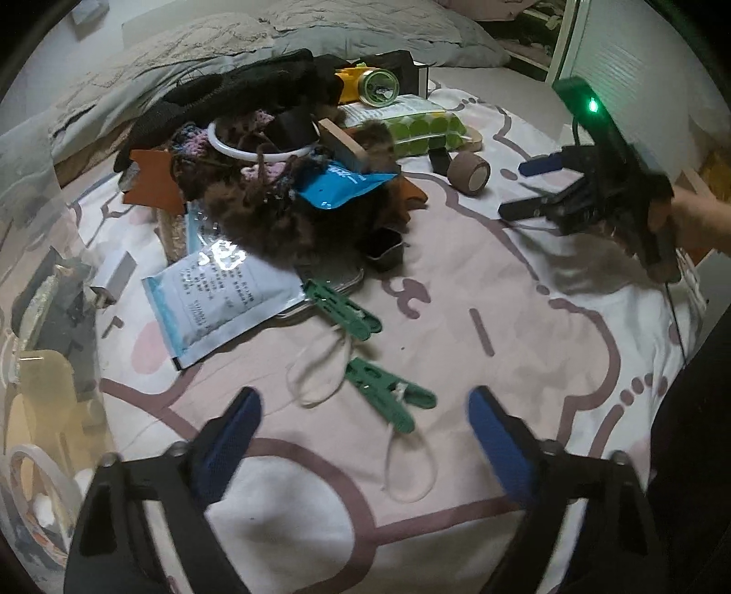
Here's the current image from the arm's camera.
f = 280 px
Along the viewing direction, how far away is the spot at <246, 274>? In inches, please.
That's 6.4in.
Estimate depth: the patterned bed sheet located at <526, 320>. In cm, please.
It's roughly 17.8cm from the lens.
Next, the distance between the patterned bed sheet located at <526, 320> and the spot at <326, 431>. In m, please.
It comes to 0.153m.
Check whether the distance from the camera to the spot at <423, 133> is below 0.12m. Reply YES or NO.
NO
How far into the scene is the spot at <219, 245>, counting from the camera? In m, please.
The depth is 0.165m.
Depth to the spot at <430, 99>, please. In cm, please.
It's about 38.9cm away.
